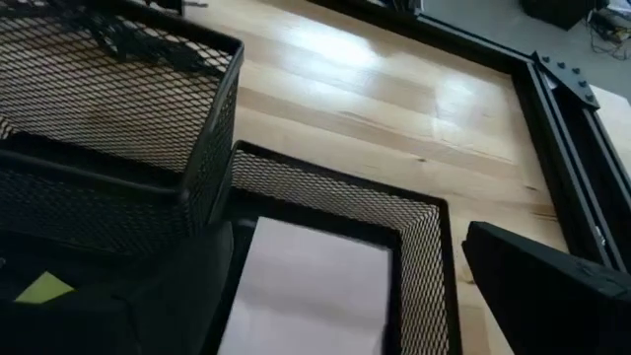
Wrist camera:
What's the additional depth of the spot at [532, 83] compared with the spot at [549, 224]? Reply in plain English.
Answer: Relative to the spot at [549, 224], the spot at [532, 83] is further back by 69 millimeters.
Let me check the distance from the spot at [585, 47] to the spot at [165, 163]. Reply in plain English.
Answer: The estimated distance from the spot at [165, 163] to the spot at [585, 47] is 3332 millimeters.
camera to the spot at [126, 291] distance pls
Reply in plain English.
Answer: In camera coordinates, the spot at [126, 291] has a depth of 62 millimeters.
